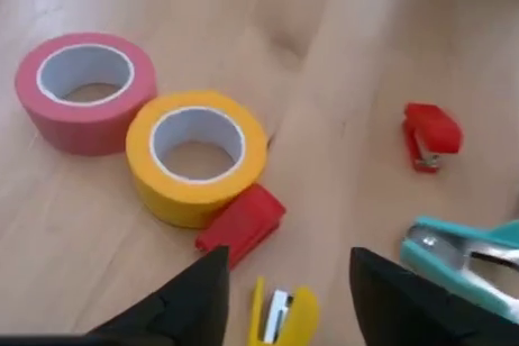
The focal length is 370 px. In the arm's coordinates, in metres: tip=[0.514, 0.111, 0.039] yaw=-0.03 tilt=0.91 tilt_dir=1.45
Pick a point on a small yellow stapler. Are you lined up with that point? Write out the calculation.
Small yellow stapler: at (278, 326)
Spot straight below the gripper: (274, 299)
Gap right in the image ≈ 0.001 m
Gap up in the image ≈ -0.010 m
Image right, in the arm's axes = (cos(yaw), sin(yaw)) = (cos(-0.03), sin(-0.03)) = (1.000, -0.030)
Image up, in the arm's axes = (-sin(yaw), cos(yaw)) = (0.030, 1.000)
Move = gap right · image right + gap up · image up = 0.001 · (1.000, -0.030) + (-0.010) · (0.030, 1.000) = (0.001, -0.010) m
Target = tip + move = (0.514, 0.111) + (0.001, -0.010) = (0.515, 0.101) m
Distance to move = √(0.001² + (-0.010)²) = 0.010 m
Lined up (within 0.02 m)? 0.010 < 0.02, so yes
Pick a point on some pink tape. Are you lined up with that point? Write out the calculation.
Pink tape: at (85, 91)
Spot straight below the gripper: (274, 299)
Gap right in the image ≈ -0.099 m
Gap up in the image ≈ 0.110 m
Image right, in the arm's axes = (cos(yaw), sin(yaw)) = (cos(-0.03), sin(-0.03)) = (1.000, -0.030)
Image up, in the arm's axes = (-sin(yaw), cos(yaw)) = (0.030, 1.000)
Move = gap right · image right + gap up · image up = -0.099 · (1.000, -0.030) + 0.110 · (0.030, 1.000) = (-0.096, 0.113) m
Target = tip + move = (0.514, 0.111) + (-0.096, 0.113) = (0.418, 0.224) m
Distance to move = √((-0.096)² + 0.113²) = 0.148 m
Lined up (within 0.02 m)? 0.148 ≥ 0.02, so no
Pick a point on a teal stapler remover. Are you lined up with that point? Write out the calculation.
Teal stapler remover: at (445, 267)
Spot straight below the gripper: (274, 299)
Gap right in the image ≈ 0.075 m
Gap up in the image ≈ 0.016 m
Image right, in the arm's axes = (cos(yaw), sin(yaw)) = (cos(-0.03), sin(-0.03)) = (1.000, -0.030)
Image up, in the arm's axes = (-sin(yaw), cos(yaw)) = (0.030, 1.000)
Move = gap right · image right + gap up · image up = 0.075 · (1.000, -0.030) + 0.016 · (0.030, 1.000) = (0.075, 0.014) m
Target = tip + move = (0.514, 0.111) + (0.075, 0.014) = (0.589, 0.125) m
Distance to move = √(0.075² + 0.014²) = 0.076 m
Lined up (within 0.02 m)? 0.076 ≥ 0.02, so no
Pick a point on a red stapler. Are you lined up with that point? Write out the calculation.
Red stapler: at (242, 225)
Spot straight below the gripper: (274, 299)
Gap right in the image ≈ -0.014 m
Gap up in the image ≈ 0.029 m
Image right, in the arm's axes = (cos(yaw), sin(yaw)) = (cos(-0.03), sin(-0.03)) = (1.000, -0.030)
Image up, in the arm's axes = (-sin(yaw), cos(yaw)) = (0.030, 1.000)
Move = gap right · image right + gap up · image up = -0.014 · (1.000, -0.030) + 0.029 · (0.030, 1.000) = (-0.013, 0.029) m
Target = tip + move = (0.514, 0.111) + (-0.013, 0.029) = (0.501, 0.140) m
Distance to move = √((-0.013)² + 0.029²) = 0.032 m
Lined up (within 0.02 m)? 0.032 ≥ 0.02, so no
